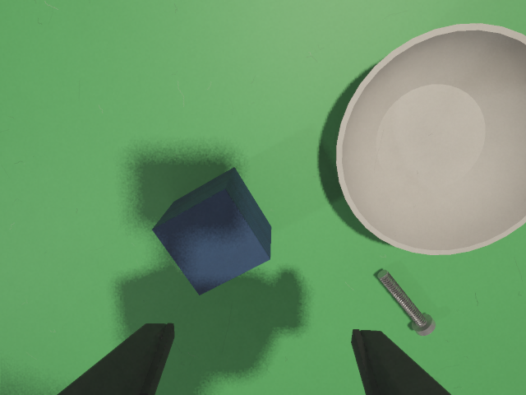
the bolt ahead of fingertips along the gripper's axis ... 4.3 inches
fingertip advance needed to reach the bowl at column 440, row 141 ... 4.8 inches
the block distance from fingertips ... 3.3 inches
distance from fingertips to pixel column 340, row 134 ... 4.4 inches
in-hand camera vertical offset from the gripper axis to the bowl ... 1.7 inches up
